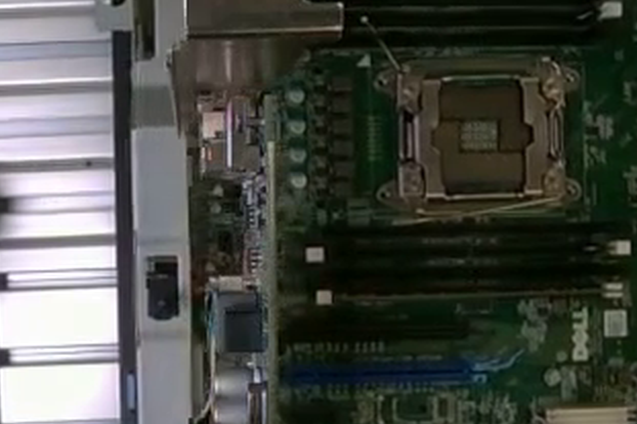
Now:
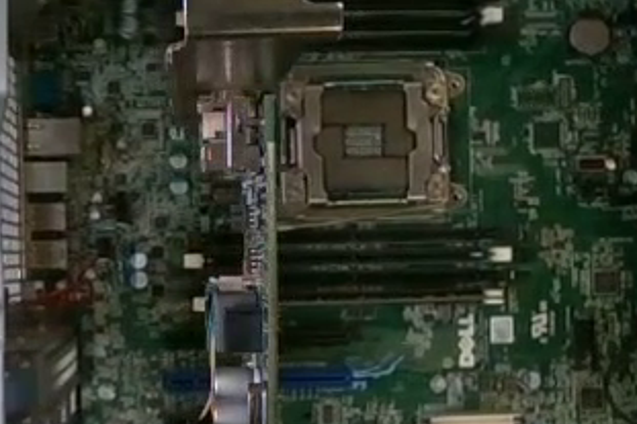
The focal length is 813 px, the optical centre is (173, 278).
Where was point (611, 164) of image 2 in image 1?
out of view
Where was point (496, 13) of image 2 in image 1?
[615, 8]
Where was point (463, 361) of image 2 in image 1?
[577, 355]
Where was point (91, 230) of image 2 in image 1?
[210, 224]
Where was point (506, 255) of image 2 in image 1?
[626, 248]
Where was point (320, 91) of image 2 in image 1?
[438, 85]
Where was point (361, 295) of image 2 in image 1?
[477, 289]
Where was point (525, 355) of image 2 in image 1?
out of view
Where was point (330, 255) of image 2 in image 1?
[447, 249]
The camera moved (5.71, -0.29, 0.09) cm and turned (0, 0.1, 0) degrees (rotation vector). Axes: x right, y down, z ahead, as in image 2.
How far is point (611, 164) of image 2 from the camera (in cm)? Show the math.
Same point in image 1: out of view, so can't triangulate
Estimated depth: about 39.1 cm
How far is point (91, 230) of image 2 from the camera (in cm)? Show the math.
Same point in image 1: (210, 224)
Lens distortion: small
Without the rotation = (210, 224) rotated by (0, -0.1, 0) degrees = (209, 224)
Shift in x = 209 - 91 = 118 px
Pixels from centre = 209 - 173 = 36 px
Depth = (focal length * move right - pixels from centre * move ahead) / shift = (813 * 5.71 - 36 * 0.09) / 118 = (4642.23 - 3.24) / 118 = 4638.99 / 118 = 39.3 cm
